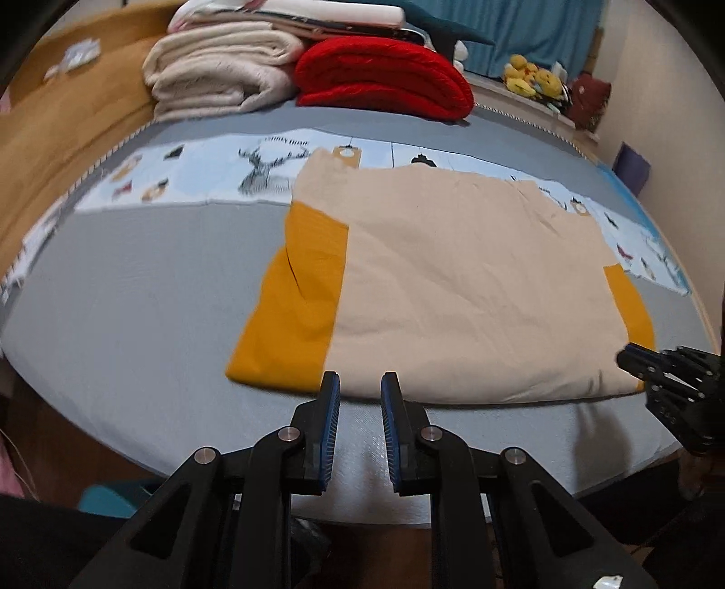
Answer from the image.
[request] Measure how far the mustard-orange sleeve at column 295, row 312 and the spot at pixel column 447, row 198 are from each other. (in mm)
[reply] 259 millimetres
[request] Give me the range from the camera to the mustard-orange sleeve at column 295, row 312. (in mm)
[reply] 248 millimetres
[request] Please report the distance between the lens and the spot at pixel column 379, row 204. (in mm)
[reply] 338 millimetres
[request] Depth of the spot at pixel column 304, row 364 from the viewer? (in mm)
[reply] 224 millimetres
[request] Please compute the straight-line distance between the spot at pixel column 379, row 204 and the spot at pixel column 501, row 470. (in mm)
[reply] 327 millimetres
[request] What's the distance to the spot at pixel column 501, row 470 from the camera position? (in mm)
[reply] 65 millimetres
